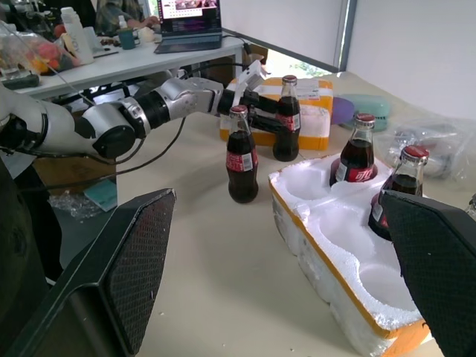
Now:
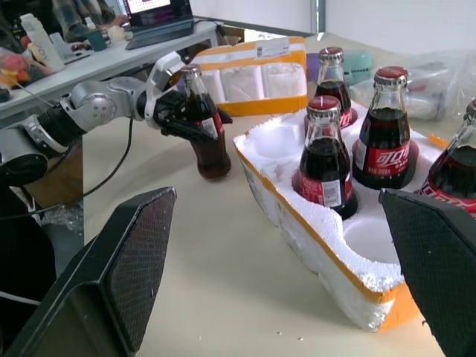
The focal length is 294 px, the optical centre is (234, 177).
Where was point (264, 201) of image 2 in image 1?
[288, 233]
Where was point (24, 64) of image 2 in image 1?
[56, 53]
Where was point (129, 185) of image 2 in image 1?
hidden
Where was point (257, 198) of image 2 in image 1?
[280, 228]
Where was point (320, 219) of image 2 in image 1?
[342, 262]
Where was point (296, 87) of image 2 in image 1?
[320, 129]
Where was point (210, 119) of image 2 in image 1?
[249, 154]
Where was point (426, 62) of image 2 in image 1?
[439, 124]
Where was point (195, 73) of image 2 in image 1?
[242, 111]
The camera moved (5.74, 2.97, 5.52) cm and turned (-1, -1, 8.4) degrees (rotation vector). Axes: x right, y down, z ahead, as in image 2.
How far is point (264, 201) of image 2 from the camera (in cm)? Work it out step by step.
Match in image 1: (288, 233)
Lens distortion: small
Without the rotation = (288, 233) rotated by (1, 1, -8.4) degrees = (300, 219)
Parallax in x = 300 − 264 = 36 px
Pixels from centre = 300 − 234 = 66 px
Depth = (focal length × move right − pixels from centre × move ahead) ÷ parallax = (294 × 5.74 − 66 × 5.52) ÷ 36 = (1687.56 − 364.32) ÷ 36 = 1323.24 ÷ 36 = 36.8 cm
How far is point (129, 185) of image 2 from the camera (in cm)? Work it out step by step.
Match in image 1: hidden, so can't triangulate
Estimated depth ≈ 51.2 cm
